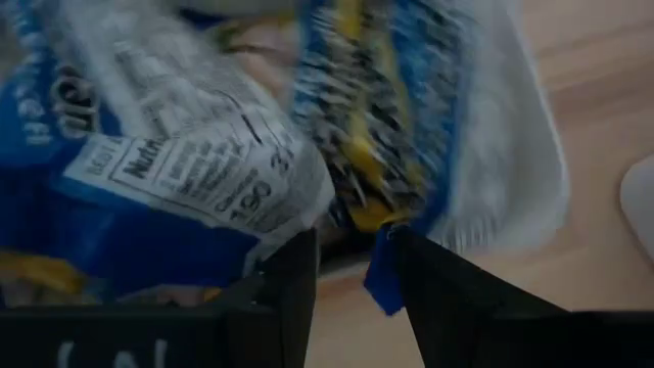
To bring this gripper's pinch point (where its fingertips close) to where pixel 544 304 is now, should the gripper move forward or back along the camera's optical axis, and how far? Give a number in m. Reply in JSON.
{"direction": "back", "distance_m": 0.049}

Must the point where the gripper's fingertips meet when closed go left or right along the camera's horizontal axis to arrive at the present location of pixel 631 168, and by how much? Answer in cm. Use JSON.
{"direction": "right", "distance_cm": 17.0}

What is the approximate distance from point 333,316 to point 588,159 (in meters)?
0.18

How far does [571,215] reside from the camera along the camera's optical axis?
0.631ft

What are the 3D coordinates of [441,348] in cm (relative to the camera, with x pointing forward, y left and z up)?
(7.3, -2.5, -3.6)

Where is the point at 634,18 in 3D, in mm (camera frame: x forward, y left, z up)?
(203, -188, 104)

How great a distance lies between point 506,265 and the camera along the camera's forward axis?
18.9 cm

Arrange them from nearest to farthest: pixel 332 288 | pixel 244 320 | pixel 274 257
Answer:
pixel 244 320
pixel 274 257
pixel 332 288

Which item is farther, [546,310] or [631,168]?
[631,168]

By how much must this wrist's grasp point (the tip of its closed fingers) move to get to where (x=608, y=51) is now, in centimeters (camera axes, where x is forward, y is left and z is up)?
(9.2, -16.1, 10.2)

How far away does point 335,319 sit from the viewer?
18.1 centimetres

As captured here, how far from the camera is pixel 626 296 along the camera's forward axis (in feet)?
0.62

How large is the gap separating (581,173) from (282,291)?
0.21 meters

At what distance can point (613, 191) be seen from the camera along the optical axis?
19.4 centimetres

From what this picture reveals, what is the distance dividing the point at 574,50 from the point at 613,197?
9.2 cm

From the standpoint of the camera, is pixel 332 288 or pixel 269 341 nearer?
pixel 269 341

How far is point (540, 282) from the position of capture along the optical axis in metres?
0.19

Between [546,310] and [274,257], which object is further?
[274,257]

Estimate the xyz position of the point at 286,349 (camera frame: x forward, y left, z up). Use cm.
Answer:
(6.4, 0.8, -3.1)

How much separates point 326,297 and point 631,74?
0.23 meters

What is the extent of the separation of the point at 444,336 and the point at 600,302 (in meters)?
0.18

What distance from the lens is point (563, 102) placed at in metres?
0.20

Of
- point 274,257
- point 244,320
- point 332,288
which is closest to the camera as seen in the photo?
point 244,320

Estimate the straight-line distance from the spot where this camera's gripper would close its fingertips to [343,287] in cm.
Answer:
8.2

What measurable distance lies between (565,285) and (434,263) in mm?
162

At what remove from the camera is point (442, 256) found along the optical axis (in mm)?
83

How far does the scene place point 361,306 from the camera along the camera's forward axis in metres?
0.18
